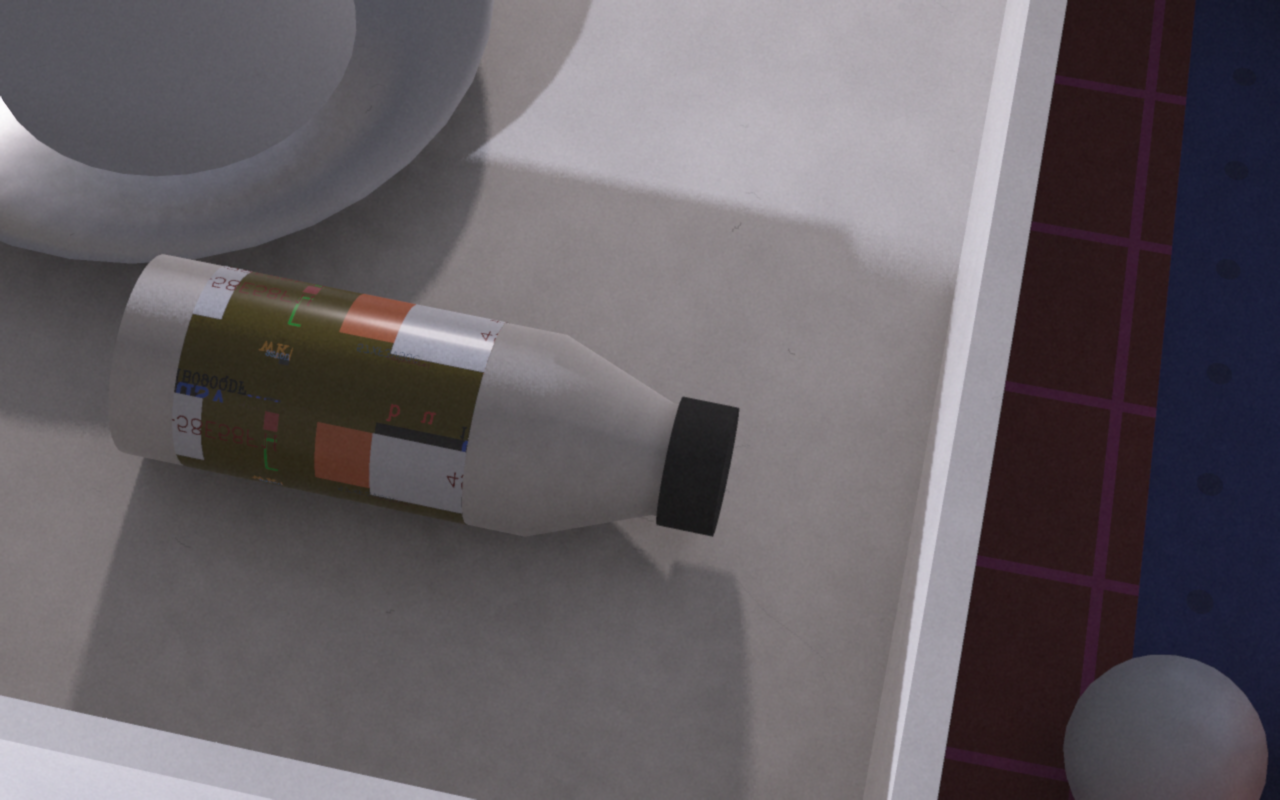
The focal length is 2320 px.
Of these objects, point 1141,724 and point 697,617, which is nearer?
point 1141,724

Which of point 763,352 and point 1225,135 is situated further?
point 1225,135

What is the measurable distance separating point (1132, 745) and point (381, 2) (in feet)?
0.93

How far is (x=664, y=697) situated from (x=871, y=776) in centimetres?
5.6

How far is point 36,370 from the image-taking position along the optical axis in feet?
1.85

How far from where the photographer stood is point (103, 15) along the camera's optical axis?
0.62 meters

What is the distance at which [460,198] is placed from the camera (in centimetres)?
59.4

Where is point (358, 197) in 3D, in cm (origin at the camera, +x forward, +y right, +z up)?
(57.0, -6.9, 5.0)

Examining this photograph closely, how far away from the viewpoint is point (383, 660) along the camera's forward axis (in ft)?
1.73

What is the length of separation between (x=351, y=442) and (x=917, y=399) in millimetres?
142

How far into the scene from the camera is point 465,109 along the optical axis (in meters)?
0.61

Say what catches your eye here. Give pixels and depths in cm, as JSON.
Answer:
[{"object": "bottle", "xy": [404, 406], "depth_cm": 50.9}]

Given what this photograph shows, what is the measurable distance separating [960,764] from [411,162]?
0.21 metres

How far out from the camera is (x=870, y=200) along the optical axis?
1.957ft

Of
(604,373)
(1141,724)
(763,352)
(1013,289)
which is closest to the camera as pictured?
(1013,289)

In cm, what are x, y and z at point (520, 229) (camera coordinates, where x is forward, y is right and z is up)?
(58.9, -3.0, 4.3)

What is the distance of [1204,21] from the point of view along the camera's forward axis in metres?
0.64

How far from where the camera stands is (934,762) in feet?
1.28
